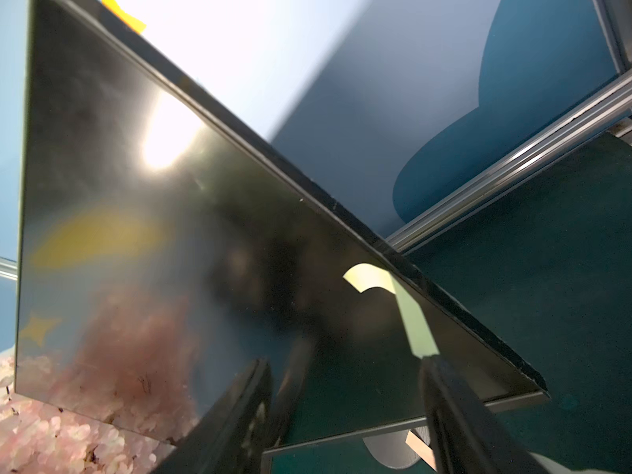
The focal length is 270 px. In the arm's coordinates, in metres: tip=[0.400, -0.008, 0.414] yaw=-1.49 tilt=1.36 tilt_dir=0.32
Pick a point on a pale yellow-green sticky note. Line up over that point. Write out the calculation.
Pale yellow-green sticky note: pixel (365, 275)
Spot straight below the gripper: (622, 469)
Gap right in the picture ≈ -0.005 m
Gap up in the picture ≈ 0.054 m
Picture right, in the arm's axes = (cos(yaw), sin(yaw)) = (cos(-1.49), sin(-1.49)) = (0.081, -0.997)
Picture up, in the arm's axes = (-sin(yaw), cos(yaw)) = (0.997, 0.081)
Move = gap right * picture right + gap up * picture up = -0.005 * (0.081, -0.997) + 0.054 * (0.997, 0.081) = (0.053, 0.009) m
Target = tip + move = (0.400, -0.008) + (0.053, 0.009) = (0.453, 0.001) m
Length of the move = sqrt(0.053^2 + 0.009^2) = 0.054 m
Lined up before the move (within 0.02 m)? 0.054 >= 0.02, so no
